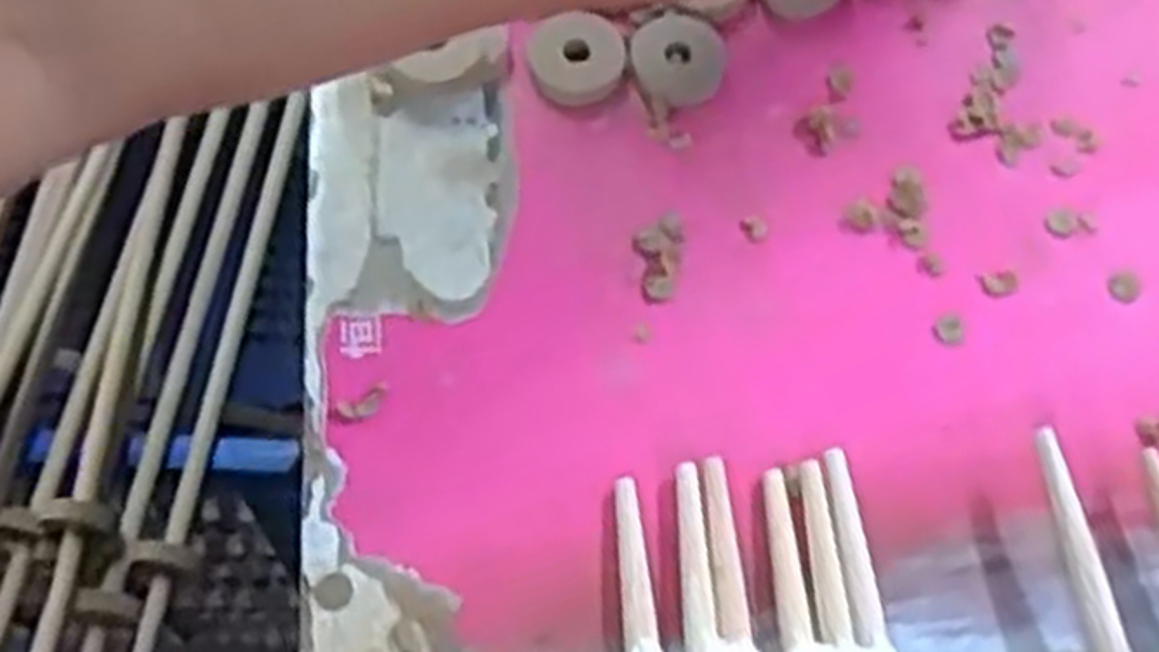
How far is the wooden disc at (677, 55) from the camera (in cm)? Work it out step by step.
Opposite edges: (673, 10), (673, 112)
Physical size ≈ 3.7 cm
Apparent size = 112 - 10 = 102 px
Focal length ≈ 1380 px
Depth = focal length × physical size / apparent size = 1380 × 3.7 / 102 = 50.1 cm
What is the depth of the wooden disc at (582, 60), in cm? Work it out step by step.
Opposite edges: (524, 59), (628, 59)
Physical size ≈ 3.7 cm
Apparent size = 628 - 524 = 104 px
Depth = focal length × physical size / apparent size = 1380 × 3.7 / 104 = 49.1 cm
